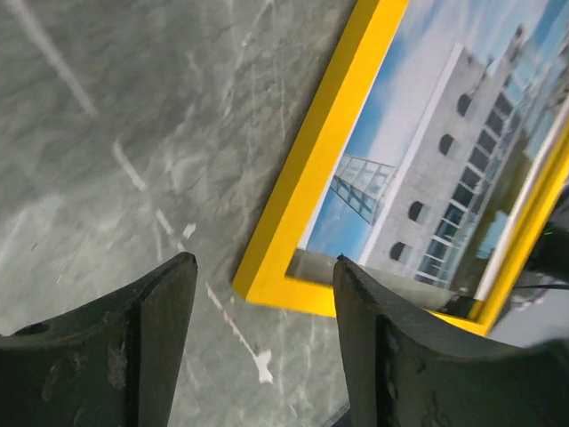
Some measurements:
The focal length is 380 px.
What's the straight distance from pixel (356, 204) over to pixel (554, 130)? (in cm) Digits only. 29.2
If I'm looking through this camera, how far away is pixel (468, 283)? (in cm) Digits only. 41.7
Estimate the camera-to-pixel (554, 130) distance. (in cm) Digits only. 41.9
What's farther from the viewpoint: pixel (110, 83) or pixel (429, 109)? pixel (429, 109)
